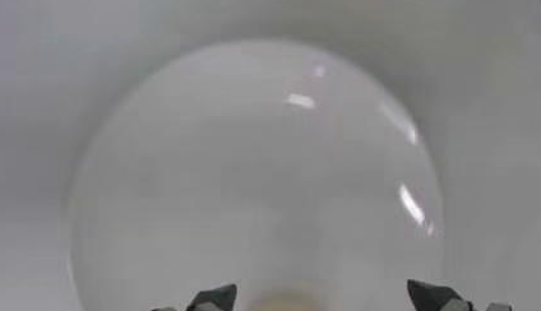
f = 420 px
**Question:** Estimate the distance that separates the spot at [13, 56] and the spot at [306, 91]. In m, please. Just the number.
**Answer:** 0.223

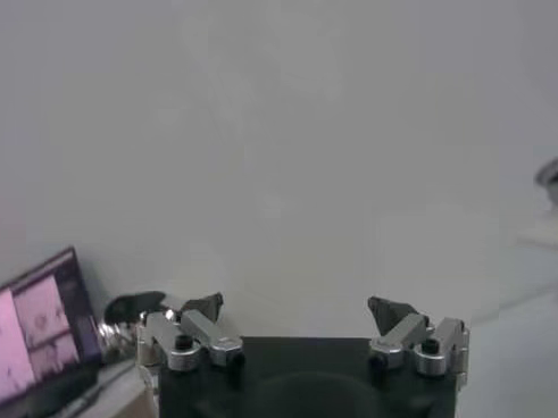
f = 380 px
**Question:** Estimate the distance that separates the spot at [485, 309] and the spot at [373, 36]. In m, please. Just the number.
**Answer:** 0.504

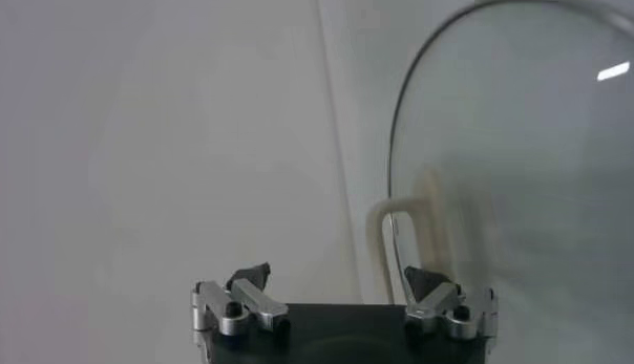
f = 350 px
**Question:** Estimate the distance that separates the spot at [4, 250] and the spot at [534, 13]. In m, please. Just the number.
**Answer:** 0.704

